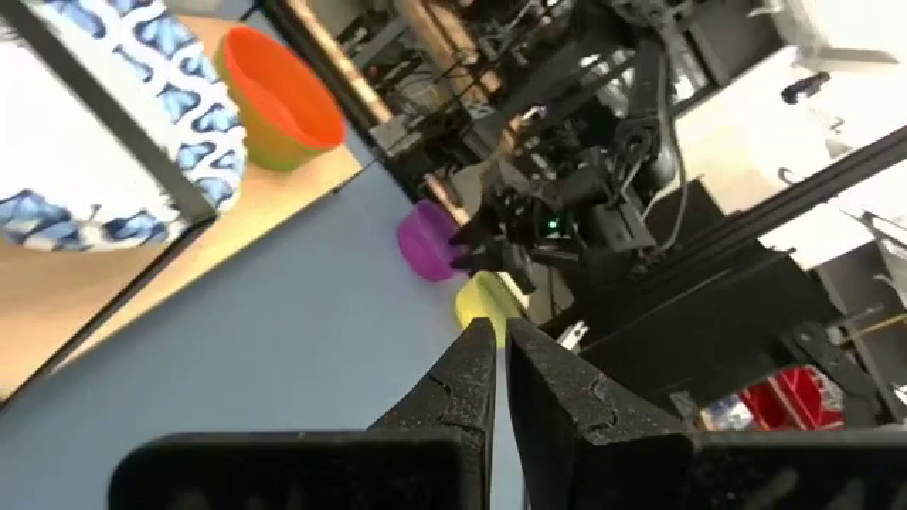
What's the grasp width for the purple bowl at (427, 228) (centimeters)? 9 centimeters
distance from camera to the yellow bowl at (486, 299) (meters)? 0.70 meters
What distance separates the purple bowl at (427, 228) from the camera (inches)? 25 inches
